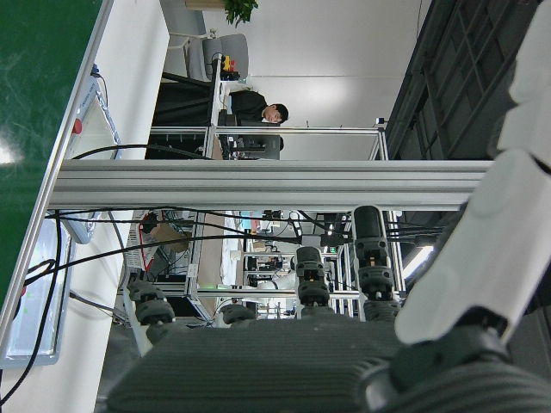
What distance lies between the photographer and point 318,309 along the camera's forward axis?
0.215 meters

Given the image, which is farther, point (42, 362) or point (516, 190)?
point (42, 362)

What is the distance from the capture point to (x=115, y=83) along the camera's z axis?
112.9 cm

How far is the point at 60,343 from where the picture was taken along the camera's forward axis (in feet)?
2.634

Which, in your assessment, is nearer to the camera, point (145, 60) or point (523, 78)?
point (523, 78)

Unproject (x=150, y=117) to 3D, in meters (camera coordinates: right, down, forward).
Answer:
(-0.457, -0.332, 1.444)

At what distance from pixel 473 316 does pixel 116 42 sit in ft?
4.158

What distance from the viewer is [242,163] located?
521 mm

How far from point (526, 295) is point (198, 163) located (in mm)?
471

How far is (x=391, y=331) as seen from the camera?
4.43 inches

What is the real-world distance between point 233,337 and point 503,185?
0.250 ft

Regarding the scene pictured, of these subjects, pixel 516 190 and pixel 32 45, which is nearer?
pixel 516 190

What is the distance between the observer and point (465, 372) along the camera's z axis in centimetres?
8.0

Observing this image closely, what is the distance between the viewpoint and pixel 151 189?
51.0 centimetres

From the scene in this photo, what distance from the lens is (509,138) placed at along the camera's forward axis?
3.56 inches

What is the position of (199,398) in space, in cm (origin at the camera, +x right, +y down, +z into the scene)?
(-1.7, 4.2, 8.9)

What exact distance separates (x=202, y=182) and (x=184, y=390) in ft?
1.415

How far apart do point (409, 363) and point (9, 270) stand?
318mm

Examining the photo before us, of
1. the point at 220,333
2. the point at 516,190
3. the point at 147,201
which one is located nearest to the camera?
the point at 516,190

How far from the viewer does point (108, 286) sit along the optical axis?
3.633 ft

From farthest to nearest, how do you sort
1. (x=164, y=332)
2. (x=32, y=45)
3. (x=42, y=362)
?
1. (x=42, y=362)
2. (x=32, y=45)
3. (x=164, y=332)

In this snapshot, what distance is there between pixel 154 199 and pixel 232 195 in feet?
0.325

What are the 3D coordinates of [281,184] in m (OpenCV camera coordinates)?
(0.007, -0.031, 0.507)
